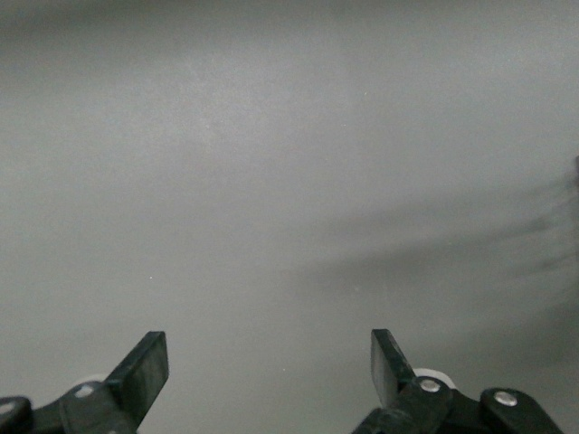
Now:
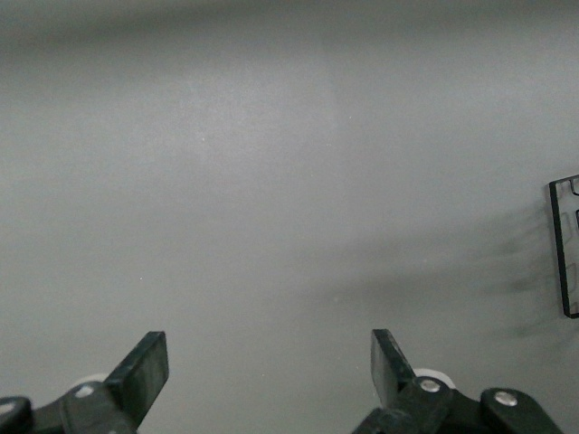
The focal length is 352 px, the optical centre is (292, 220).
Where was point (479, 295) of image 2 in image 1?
[507, 276]
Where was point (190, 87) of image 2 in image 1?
[189, 69]
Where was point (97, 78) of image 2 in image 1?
[87, 64]
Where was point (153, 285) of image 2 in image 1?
[164, 284]
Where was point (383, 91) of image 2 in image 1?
[400, 63]
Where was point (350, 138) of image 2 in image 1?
[366, 117]
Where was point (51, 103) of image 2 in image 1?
[39, 95]
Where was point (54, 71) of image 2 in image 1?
[39, 60]
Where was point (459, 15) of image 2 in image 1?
out of view
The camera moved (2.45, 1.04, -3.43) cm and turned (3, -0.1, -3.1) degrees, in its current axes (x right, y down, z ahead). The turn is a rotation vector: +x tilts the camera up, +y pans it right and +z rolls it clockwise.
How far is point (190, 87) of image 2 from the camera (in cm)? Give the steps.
Same point in image 1: (189, 69)
Lens distortion: small
With the camera's turn undone = (189, 69) rotated by (-3, 0.1, 3.1) degrees = (199, 85)
Parallax in x = 199 - 190 = 9 px, too small to triangulate
Depth ≈ 53.4 cm
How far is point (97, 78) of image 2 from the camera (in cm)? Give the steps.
Same point in image 1: (87, 64)
Lens distortion: small
With the camera's turn undone = (87, 64) rotated by (-3, 0.1, 3.1) degrees = (100, 75)
Parallax in x = 100 - 97 = 3 px, too small to triangulate
Depth ≈ 53.5 cm
